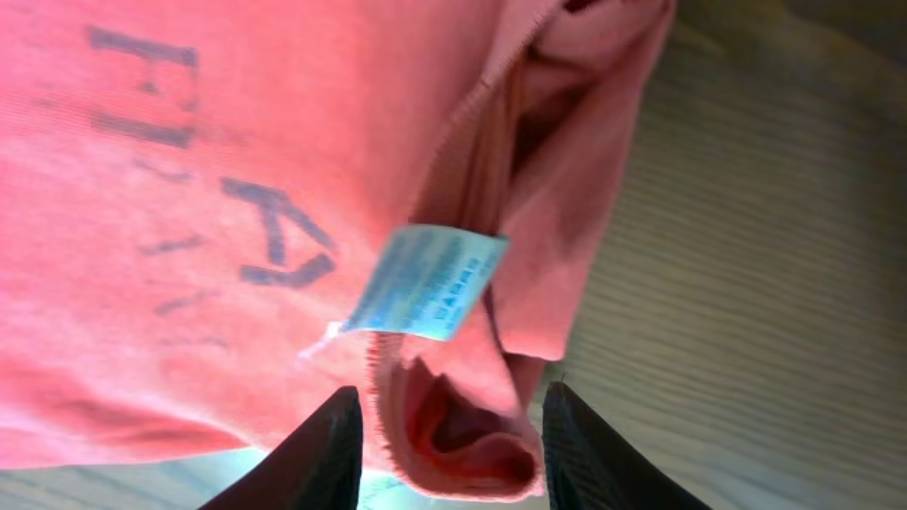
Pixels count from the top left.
Prompt: fingertips to the white tag, full move in tool frame pls
Give it in metres. Answer in a sentence.
Response: In the end effector's own frame, reaching the white tag takes a move of 0.004 metres to the left, 0.011 metres up and 0.026 metres forward.

Prompt: fingertips to the cloth @ (234, 133), full move in tool frame pls
Give it in metres. Answer in a sentence.
Response: In the end effector's own frame, reaching the cloth @ (234, 133) takes a move of 0.051 metres to the left, 0.052 metres up and 0.038 metres forward.

